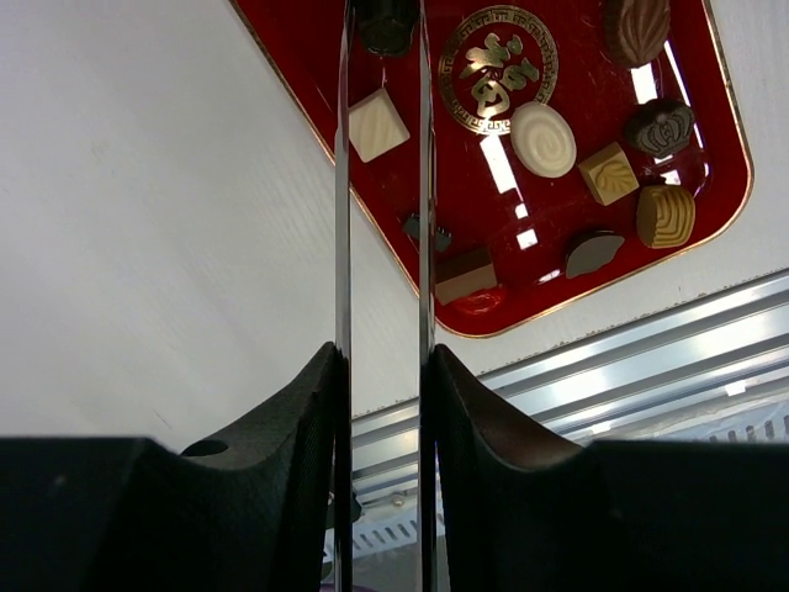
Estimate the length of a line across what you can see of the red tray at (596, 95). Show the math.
True size ≈ 14.1 cm
Edges: (438, 168), (749, 159)
Size in pixels = √((749 − 438)² + (168 − 159)²) = 311 px
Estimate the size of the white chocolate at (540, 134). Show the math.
True size ≈ 3.7 cm
Edges: (525, 104), (561, 176)
Size in pixels = √((561 − 525)² + (176 − 104)²) = 80 px
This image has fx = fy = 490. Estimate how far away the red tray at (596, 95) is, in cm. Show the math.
Distance from the camera = focal length × true size / size in pixels = 490 × 14.1 / 311 = 22.2 cm
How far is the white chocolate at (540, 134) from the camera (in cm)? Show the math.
Distance from the camera = focal length × true size / size in pixels = 490 × 3.7 / 80 = 22.7 cm
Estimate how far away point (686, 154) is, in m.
0.231
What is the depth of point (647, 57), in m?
0.204
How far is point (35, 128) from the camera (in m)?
0.252
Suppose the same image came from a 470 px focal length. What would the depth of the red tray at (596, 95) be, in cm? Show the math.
Distance from the camera = focal length × true size / size in pixels = 470 × 14.1 / 311 = 21.3 cm
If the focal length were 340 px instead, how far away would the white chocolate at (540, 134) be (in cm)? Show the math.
Distance from the camera = focal length × true size / size in pixels = 340 × 3.7 / 80 = 15.7 cm
